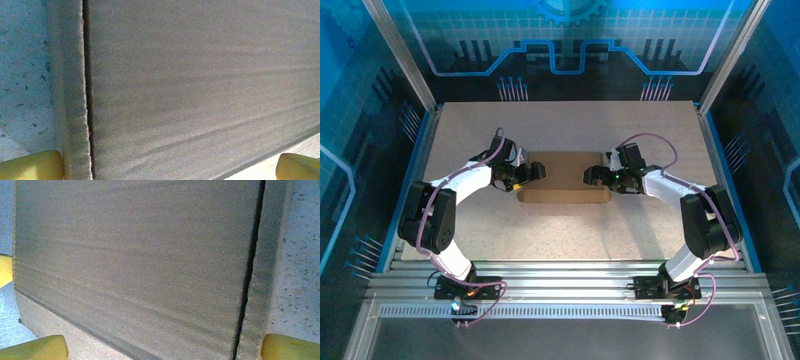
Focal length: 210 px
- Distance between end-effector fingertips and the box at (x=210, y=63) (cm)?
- Distance is 8.3 cm.
